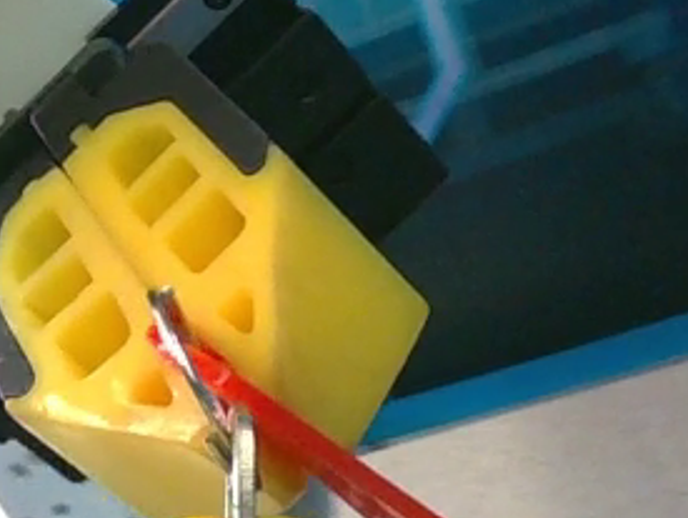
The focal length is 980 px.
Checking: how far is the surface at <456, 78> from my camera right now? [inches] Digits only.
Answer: 29.0
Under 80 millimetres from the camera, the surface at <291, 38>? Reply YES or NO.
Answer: NO
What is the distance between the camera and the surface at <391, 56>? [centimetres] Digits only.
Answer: 72.8
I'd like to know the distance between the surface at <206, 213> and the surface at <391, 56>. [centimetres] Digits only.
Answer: 61.7
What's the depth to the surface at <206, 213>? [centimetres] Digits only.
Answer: 13.1
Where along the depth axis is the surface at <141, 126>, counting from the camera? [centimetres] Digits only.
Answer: 14.4
